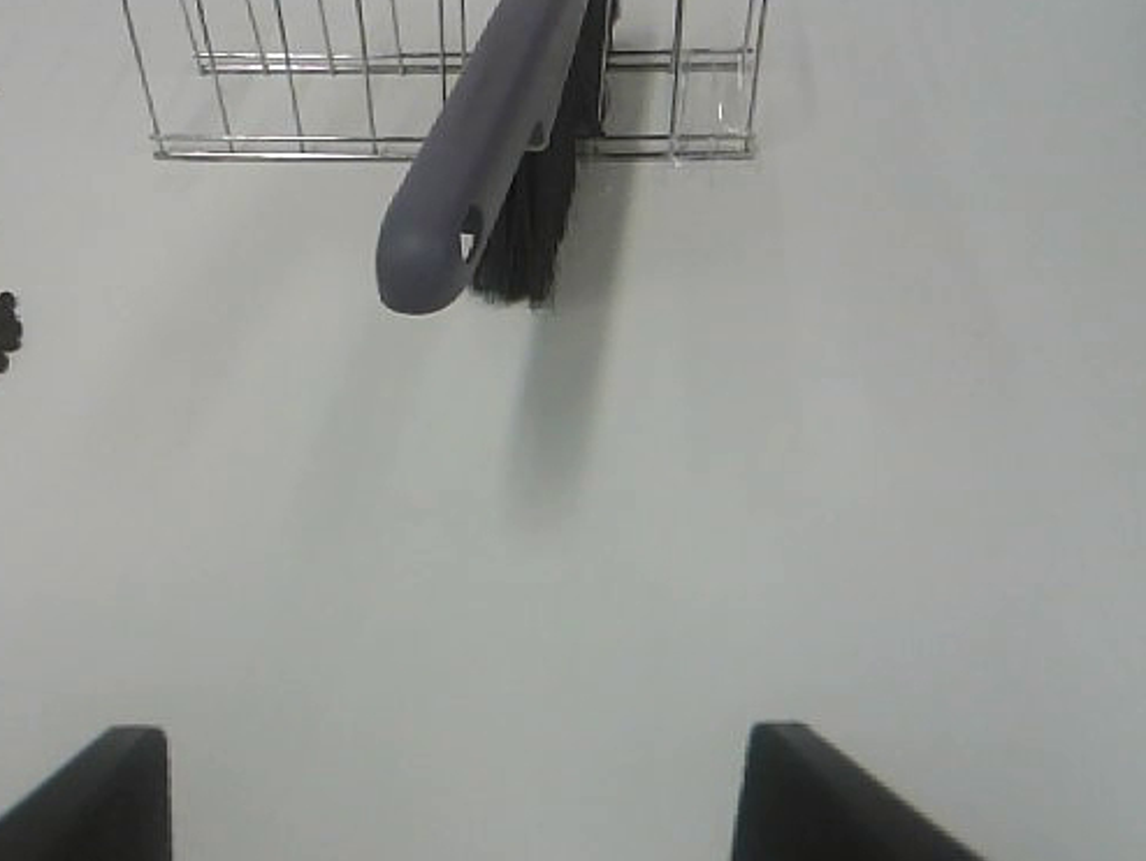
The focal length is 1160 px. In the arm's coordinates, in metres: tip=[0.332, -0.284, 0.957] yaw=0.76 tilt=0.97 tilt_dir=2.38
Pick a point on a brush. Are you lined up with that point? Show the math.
Brush: pixel (499, 138)
Going straight down, the gripper lands: below the image
Offset right in the image ~ 0.012 m
Offset up in the image ~ 0.259 m
Image right, in the arm's axes = (cos(yaw), sin(yaw)) = (cos(0.76), sin(0.76)) = (0.725, 0.689)
Image up, in the arm's axes = (-sin(yaw), cos(yaw)) = (-0.689, 0.725)
Move = offset right * image right + offset up * image up = 0.012 * (0.725, 0.689) + 0.259 * (-0.689, 0.725) = (-0.170, 0.196) m
Goal = tip + move = (0.332, -0.284) + (-0.170, 0.196) = (0.162, -0.088) m
Length of the move = sqrt((-0.170)**2 + 0.196**2) = 0.259 m
Lined up (within 0.02 m)? 0.259 >= 0.02, so no
